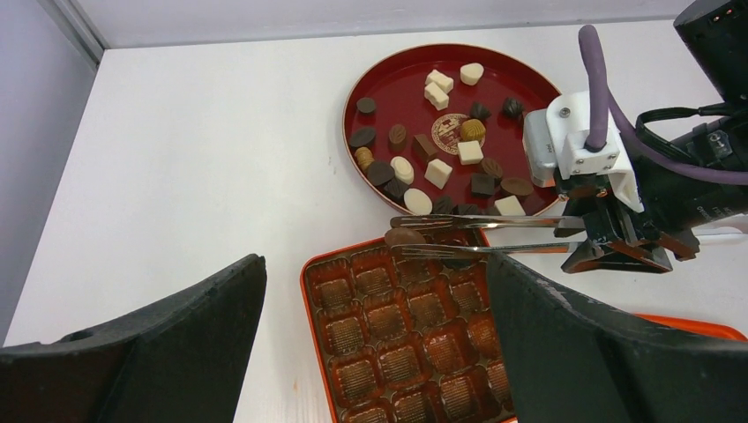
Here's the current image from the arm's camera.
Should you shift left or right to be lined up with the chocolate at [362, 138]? left
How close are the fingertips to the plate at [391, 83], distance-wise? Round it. 17 inches
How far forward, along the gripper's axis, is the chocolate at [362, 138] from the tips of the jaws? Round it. 12 inches
